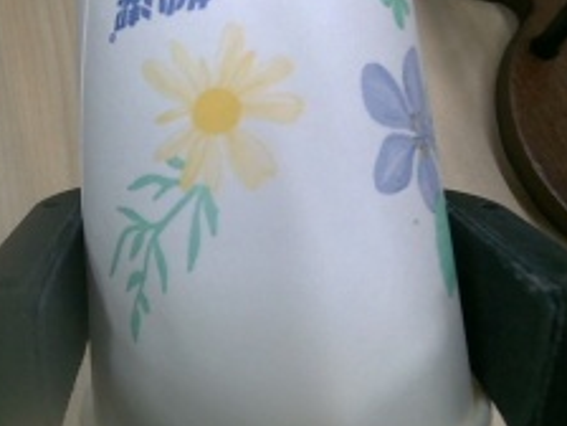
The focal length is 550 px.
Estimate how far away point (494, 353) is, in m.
0.069
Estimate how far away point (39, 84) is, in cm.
18.3
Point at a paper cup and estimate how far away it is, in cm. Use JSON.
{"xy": [284, 381], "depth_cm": 5.5}
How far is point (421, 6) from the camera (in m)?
0.186
